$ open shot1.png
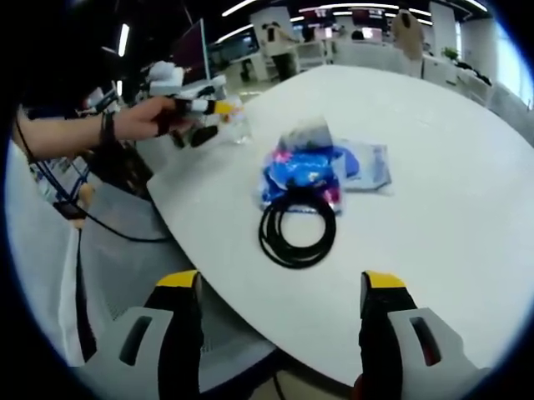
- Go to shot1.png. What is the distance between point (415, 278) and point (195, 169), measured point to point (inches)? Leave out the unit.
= 18.9
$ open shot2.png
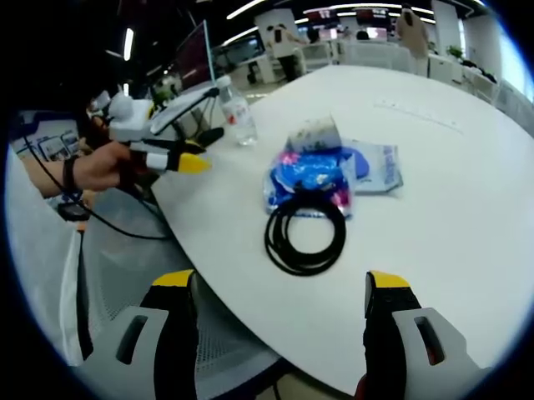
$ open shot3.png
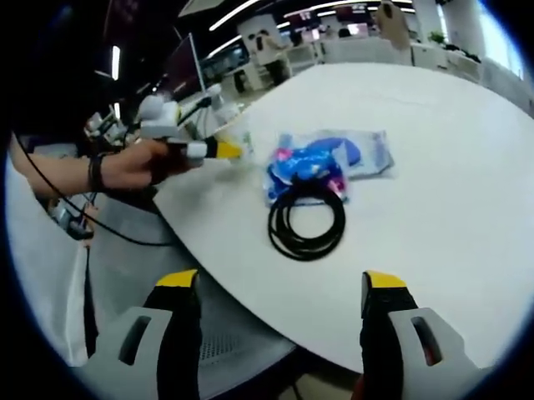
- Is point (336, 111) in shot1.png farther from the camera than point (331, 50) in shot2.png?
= No
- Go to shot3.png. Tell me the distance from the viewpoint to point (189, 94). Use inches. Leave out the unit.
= 20.4
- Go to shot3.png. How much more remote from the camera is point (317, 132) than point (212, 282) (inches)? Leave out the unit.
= 4.1
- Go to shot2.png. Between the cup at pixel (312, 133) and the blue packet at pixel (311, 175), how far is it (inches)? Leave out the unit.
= 2.6
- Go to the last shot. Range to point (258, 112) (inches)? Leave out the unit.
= 22.7
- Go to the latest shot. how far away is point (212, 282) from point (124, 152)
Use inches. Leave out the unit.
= 9.5
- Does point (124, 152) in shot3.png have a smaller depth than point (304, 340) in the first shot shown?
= No
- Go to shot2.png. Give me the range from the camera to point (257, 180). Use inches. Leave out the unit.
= 12.5
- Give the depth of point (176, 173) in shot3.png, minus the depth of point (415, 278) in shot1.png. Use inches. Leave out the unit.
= 5.5
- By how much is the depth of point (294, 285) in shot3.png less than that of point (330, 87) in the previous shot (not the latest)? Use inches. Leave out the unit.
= 14.4
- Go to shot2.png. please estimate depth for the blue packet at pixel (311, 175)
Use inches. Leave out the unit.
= 10.3
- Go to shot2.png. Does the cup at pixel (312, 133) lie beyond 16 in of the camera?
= No
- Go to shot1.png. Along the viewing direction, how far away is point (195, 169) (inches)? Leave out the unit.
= 16.0
